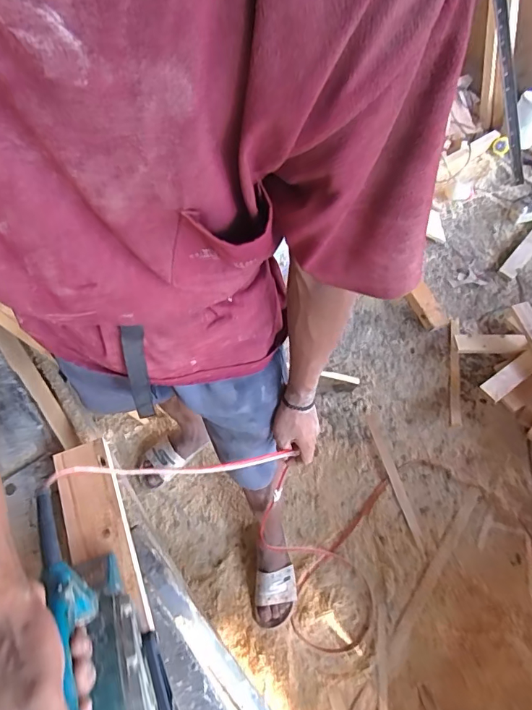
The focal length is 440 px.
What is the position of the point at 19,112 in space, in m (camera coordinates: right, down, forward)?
(-0.123, -0.121, 0.218)

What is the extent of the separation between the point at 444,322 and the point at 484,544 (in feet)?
2.457

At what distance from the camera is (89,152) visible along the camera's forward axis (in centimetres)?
23.5

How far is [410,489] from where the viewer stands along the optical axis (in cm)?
128.3

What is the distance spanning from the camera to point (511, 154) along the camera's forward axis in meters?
2.035

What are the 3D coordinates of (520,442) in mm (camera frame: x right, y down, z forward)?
(776, 265, 1335)

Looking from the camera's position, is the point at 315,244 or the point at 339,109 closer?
the point at 339,109

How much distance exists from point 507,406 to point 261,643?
1.002m

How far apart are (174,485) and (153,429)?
18.6cm

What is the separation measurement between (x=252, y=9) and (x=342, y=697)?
126.2 cm

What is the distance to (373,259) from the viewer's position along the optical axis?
333mm

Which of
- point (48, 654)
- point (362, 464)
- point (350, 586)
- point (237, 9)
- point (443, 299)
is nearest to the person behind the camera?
point (237, 9)

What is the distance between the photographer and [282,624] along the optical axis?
3.533ft

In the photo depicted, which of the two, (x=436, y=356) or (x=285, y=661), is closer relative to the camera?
(x=285, y=661)

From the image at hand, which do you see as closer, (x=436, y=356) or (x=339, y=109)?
(x=339, y=109)

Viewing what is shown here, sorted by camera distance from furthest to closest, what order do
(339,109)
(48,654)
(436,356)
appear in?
(436,356), (48,654), (339,109)

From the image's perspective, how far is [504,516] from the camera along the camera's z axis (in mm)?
1245

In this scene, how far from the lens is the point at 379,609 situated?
43.69 inches

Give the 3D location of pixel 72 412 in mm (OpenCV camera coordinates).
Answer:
(-486, 145, 1102)

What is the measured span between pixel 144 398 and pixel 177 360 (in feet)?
0.301

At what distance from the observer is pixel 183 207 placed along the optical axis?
0.913ft

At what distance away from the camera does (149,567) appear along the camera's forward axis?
0.510m

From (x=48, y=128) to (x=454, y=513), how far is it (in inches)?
52.27
